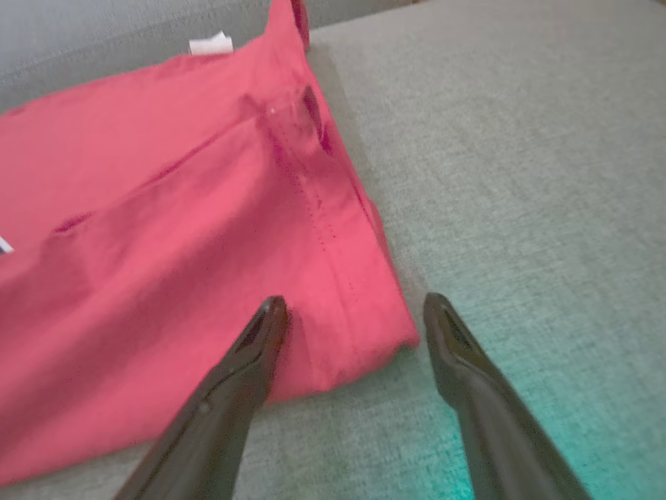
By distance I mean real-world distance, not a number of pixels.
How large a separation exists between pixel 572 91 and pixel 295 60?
0.129 m

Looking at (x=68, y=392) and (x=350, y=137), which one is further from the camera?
(x=350, y=137)

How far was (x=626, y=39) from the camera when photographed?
18.7 centimetres

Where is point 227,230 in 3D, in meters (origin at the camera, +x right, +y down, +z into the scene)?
(-0.033, -0.006, 0.110)

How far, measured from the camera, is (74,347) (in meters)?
0.098

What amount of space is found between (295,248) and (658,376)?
11.4 cm

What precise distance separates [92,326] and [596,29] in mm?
285

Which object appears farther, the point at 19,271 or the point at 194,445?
the point at 19,271

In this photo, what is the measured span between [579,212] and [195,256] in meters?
0.133

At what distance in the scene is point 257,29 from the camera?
371 millimetres

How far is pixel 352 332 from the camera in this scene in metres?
0.096

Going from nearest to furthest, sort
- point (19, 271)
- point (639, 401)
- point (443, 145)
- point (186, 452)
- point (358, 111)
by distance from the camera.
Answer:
1. point (186, 452)
2. point (639, 401)
3. point (19, 271)
4. point (443, 145)
5. point (358, 111)

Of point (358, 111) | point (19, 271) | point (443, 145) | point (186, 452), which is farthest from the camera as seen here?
point (358, 111)

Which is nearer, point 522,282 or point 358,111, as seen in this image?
point 522,282

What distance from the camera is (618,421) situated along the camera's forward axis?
0.083m

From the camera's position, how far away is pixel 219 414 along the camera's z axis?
6.9 cm

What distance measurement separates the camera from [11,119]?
8.53 inches

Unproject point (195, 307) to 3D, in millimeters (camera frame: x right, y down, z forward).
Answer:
(-42, 18, 106)

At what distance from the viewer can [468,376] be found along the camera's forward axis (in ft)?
0.243

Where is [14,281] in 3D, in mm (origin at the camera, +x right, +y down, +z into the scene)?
(-102, 10, 110)

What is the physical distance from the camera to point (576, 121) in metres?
0.147

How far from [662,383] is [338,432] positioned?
0.304 feet

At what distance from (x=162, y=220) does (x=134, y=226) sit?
0.010m
